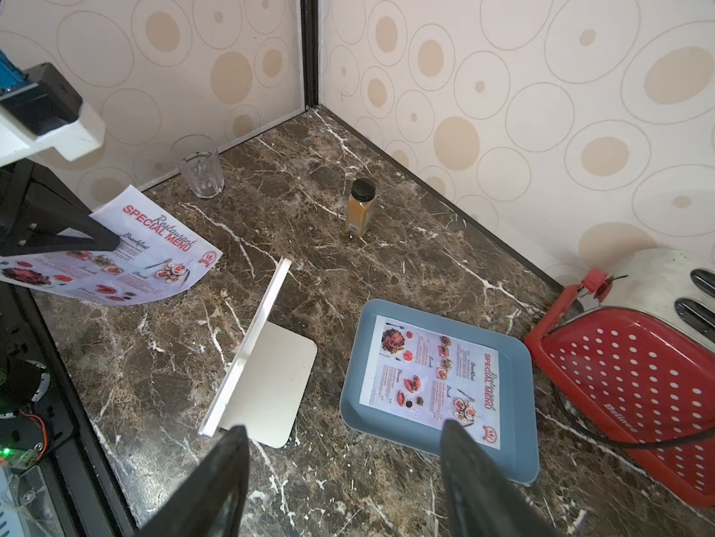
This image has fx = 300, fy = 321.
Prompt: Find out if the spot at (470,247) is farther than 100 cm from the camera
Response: No.

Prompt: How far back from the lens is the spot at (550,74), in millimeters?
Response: 467

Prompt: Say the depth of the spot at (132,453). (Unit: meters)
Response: 0.383

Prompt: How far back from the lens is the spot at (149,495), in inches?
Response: 14.4

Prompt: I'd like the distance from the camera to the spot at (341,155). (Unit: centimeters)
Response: 72.3

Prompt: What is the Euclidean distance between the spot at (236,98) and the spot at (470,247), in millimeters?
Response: 626

